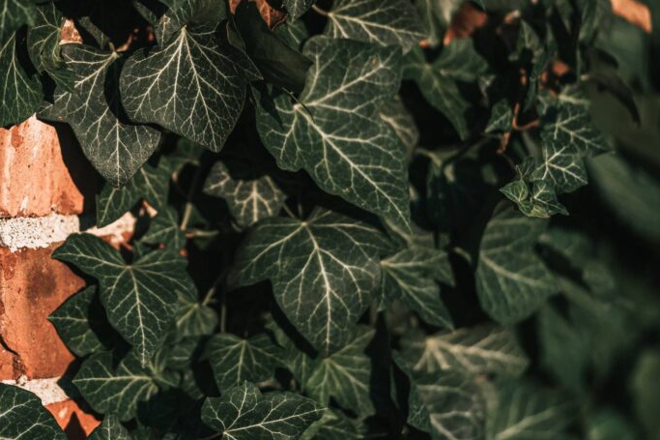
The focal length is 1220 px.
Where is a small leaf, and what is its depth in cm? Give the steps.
Location: (256, 422)
Opposite edges: (213, 429), (322, 408)
Span in pixels = √((322 − 213)² + (429 − 408)²) = 111 px
Actual span ≈ 5.9 cm
Distance from the camera = focal length × actual span ÷ span in pixels = 1220 × 5.9 ÷ 111 = 64.8 cm
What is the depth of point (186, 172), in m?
0.738
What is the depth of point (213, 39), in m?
0.637
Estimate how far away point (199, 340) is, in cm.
71.3
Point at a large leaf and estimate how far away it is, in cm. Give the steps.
Location: (343, 126)
Opposite edges: (309, 39), (392, 221)
Span in pixels = √((392 − 309)² + (221 − 39)²) = 200 px
Actual span ≈ 11.4 cm
Distance from the camera = focal length × actual span ÷ span in pixels = 1220 × 11.4 ÷ 200 = 69.5 cm
